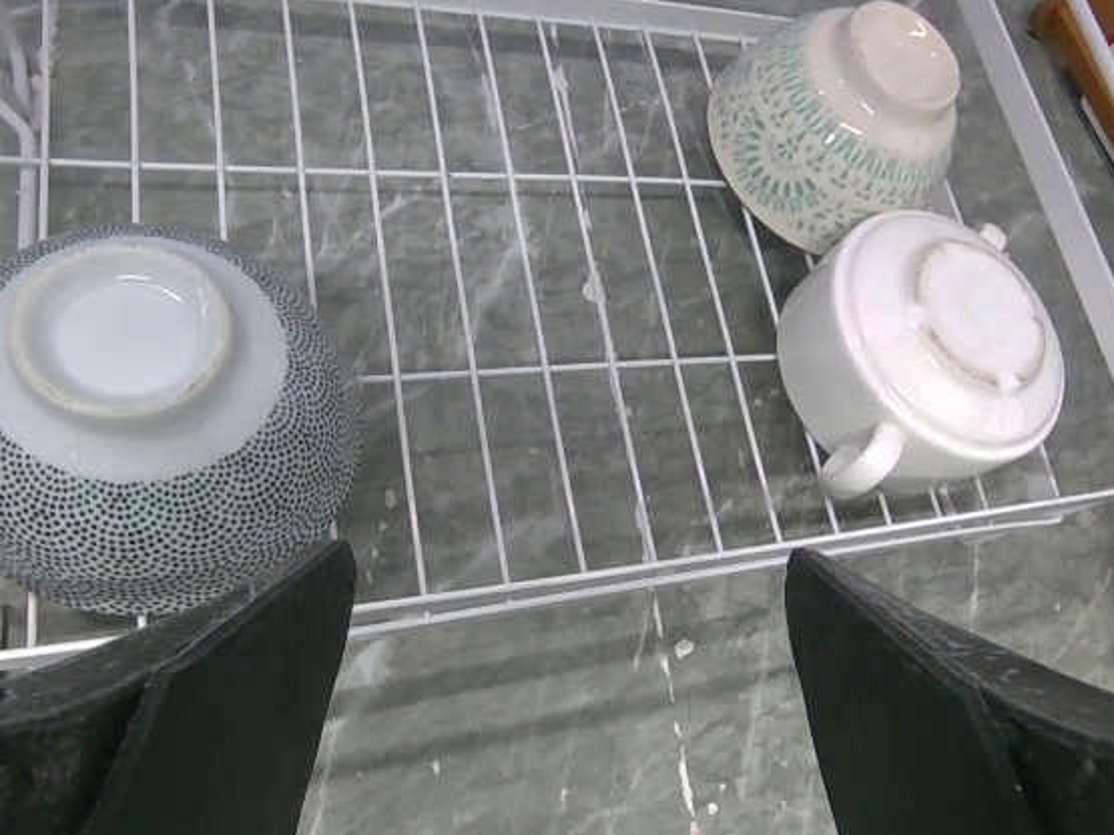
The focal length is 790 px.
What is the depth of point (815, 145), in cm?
31.1
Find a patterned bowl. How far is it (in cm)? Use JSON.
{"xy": [151, 422], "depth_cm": 18.7}
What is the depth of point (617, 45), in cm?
41.5
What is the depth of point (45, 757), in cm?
6.5
